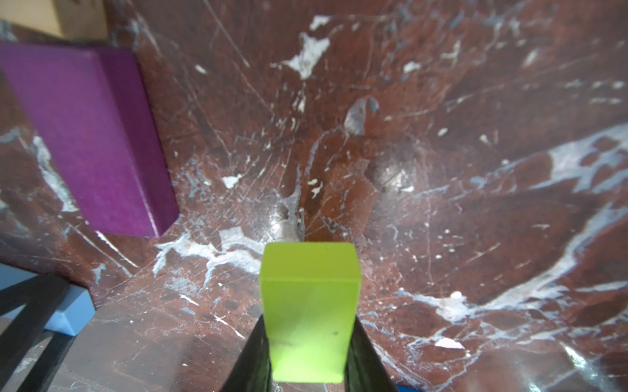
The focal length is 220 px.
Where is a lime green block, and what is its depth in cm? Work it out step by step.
Pixel: (310, 276)
Edge pixels: (264, 312), (355, 313)
Size in pixels = √((355 − 264)² + (313 − 312)²) = 91 px
Actual size ≈ 2.8 cm
Depth = focal length × actual size / size in pixels = 220 × 2.8 / 91 = 6.8 cm
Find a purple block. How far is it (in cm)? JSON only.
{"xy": [79, 91], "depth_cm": 6.0}
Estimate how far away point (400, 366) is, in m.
0.149
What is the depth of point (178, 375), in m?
0.192
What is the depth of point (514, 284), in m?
0.103
